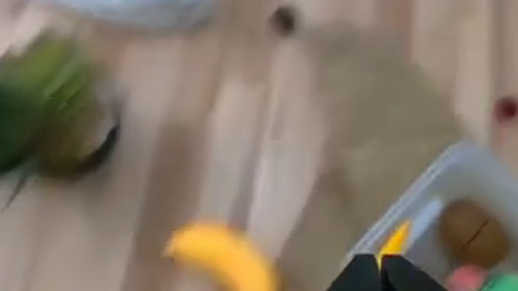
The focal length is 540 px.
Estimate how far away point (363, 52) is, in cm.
53.9
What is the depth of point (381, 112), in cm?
52.2
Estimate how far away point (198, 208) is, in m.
0.46
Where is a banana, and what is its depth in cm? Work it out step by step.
Pixel: (206, 245)
Endpoints: (217, 279), (249, 241)
Span in the image = √((249 − 217)² + (279 − 241)²) = 50 px
Real span ≈ 3.9 cm
Distance from the camera = focal length × real span / span in the image = 540 × 3.9 / 50 = 42.1 cm
